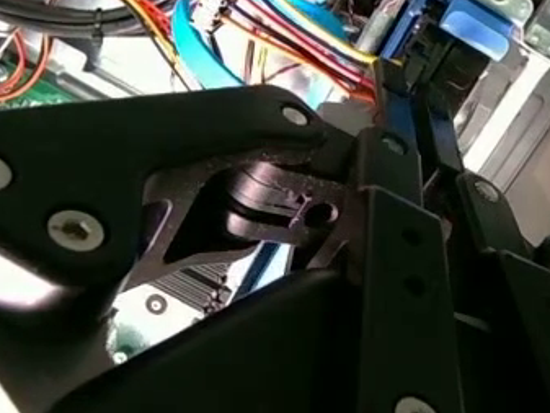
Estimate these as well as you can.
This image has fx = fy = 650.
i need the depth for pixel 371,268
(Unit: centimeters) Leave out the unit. 8
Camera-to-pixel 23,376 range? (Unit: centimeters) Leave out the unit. 7
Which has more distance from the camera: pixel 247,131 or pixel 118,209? pixel 247,131
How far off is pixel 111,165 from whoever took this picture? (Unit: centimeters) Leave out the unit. 8
